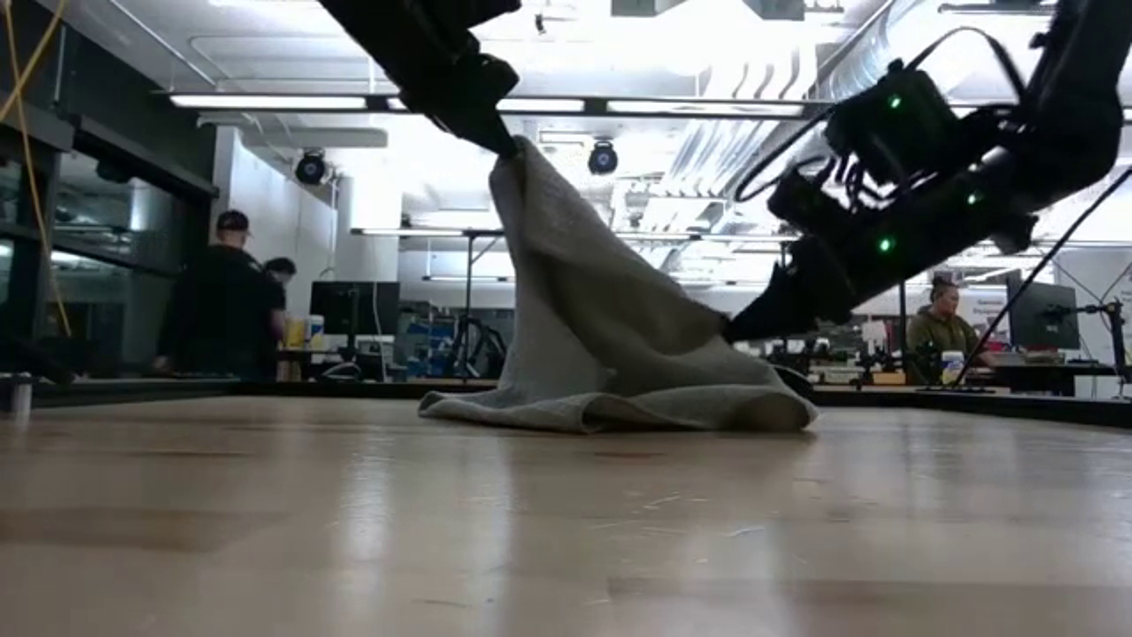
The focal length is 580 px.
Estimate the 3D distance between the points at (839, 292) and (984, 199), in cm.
12.8
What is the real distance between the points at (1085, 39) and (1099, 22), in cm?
1.5
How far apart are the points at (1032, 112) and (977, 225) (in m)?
0.08
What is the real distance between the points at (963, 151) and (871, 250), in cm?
10.0
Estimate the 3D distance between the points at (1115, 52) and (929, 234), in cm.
16.7
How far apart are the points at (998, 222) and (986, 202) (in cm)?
1.8
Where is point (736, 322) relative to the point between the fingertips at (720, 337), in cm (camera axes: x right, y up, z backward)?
0.9, 1.2, 1.4
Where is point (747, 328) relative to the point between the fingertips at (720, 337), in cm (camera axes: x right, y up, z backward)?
1.6, 0.8, 1.9
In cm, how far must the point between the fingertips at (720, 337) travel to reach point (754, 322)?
3.2
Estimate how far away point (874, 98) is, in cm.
40.3
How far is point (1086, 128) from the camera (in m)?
0.36
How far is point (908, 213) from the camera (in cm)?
39.8
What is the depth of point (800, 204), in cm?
40.9
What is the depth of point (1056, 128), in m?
0.36
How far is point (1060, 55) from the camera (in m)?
0.40
